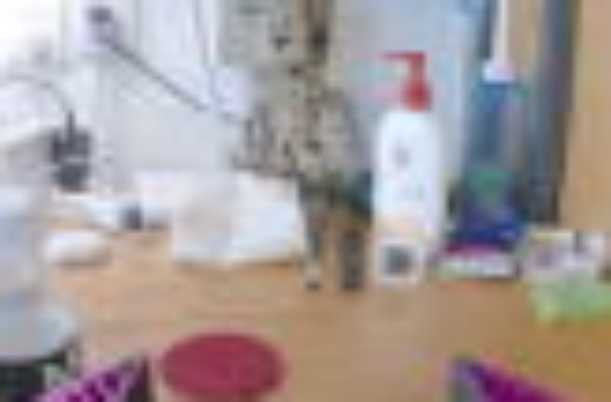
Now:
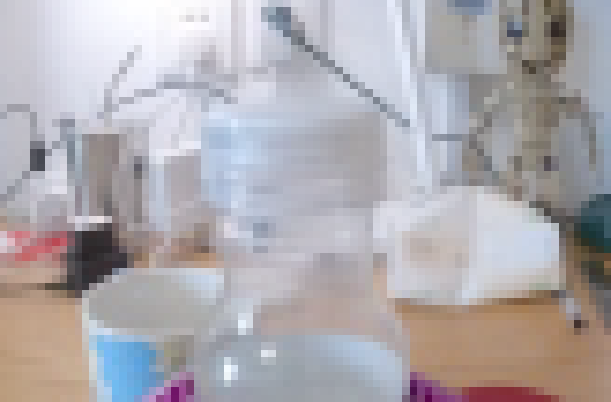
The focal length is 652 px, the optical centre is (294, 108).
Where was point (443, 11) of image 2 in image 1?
[234, 13]
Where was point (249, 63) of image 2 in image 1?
[76, 54]
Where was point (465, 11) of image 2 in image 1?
[252, 14]
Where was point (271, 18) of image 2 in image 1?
[92, 18]
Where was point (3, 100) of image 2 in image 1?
out of view
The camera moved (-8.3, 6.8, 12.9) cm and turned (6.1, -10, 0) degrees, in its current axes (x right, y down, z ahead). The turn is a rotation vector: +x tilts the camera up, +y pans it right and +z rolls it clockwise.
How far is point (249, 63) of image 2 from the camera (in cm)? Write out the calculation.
Same point in image 1: (76, 54)
Lens distortion: too large to triangulate
Depth: about 69.0 cm
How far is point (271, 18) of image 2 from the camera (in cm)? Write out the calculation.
Same point in image 1: (92, 18)
Lens distortion: too large to triangulate
Depth: about 67.1 cm
